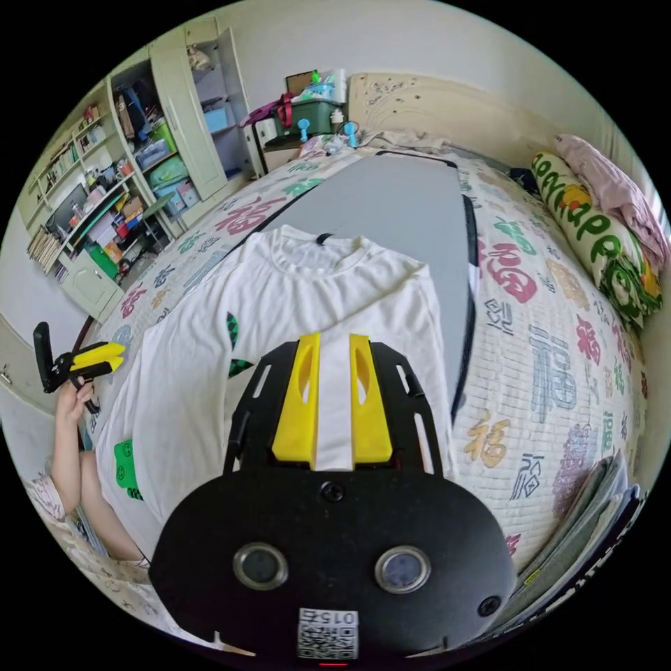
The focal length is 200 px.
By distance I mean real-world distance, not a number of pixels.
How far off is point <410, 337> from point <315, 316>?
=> 24.7 cm.
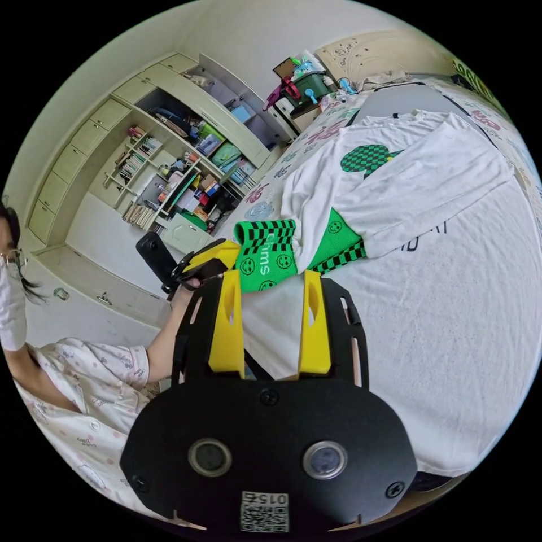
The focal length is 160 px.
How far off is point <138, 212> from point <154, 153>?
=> 207.5 cm.
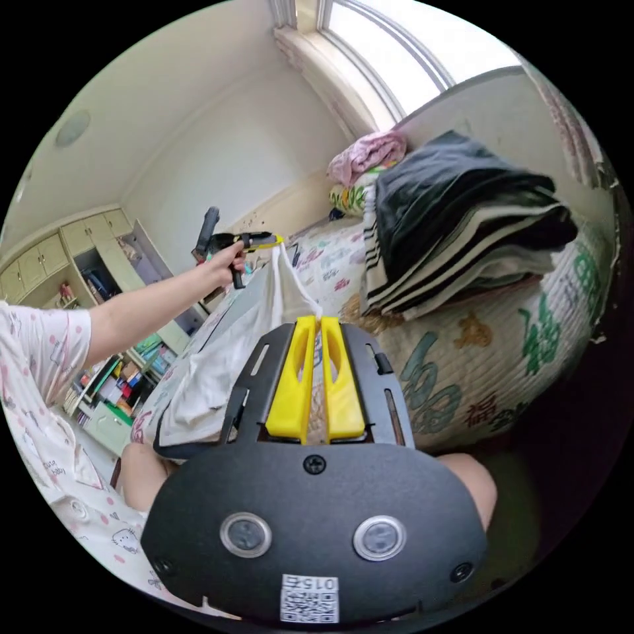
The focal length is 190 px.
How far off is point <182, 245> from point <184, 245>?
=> 7.6 cm.
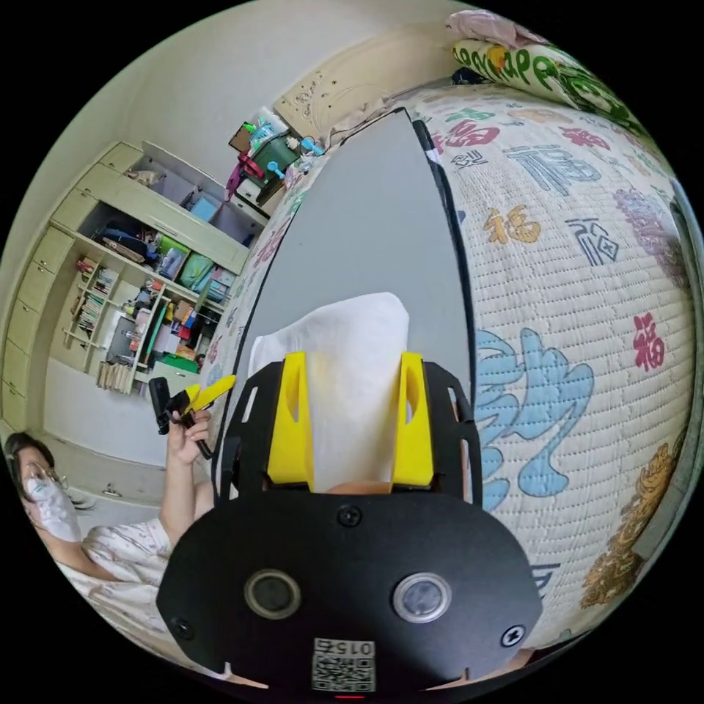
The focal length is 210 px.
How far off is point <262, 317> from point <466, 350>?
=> 76.5 cm.
